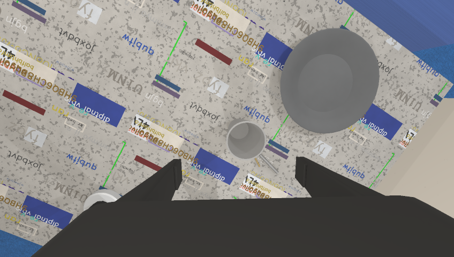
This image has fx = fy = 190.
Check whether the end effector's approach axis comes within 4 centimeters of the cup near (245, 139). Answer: no
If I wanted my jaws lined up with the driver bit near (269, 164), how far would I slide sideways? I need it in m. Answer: 0.10 meters to the right
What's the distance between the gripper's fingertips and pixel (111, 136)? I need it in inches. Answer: 17 inches
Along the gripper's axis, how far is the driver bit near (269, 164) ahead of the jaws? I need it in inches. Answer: 13 inches
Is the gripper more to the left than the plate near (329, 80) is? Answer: yes
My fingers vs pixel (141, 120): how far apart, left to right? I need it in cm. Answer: 20 centimeters to the left
